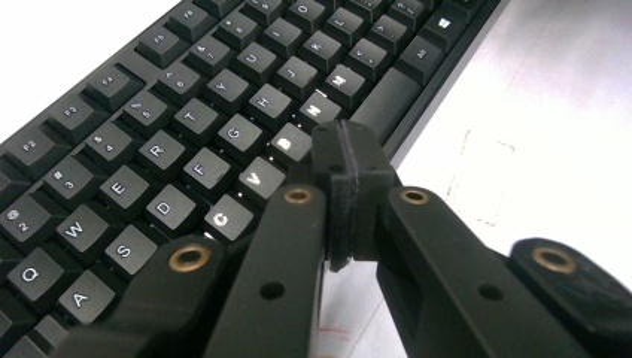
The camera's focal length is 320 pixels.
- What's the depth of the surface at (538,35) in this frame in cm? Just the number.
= 18.1
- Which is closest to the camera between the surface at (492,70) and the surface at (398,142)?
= surface at (398,142)
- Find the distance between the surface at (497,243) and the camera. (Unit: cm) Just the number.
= 13.5
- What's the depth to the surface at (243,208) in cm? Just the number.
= 11.7
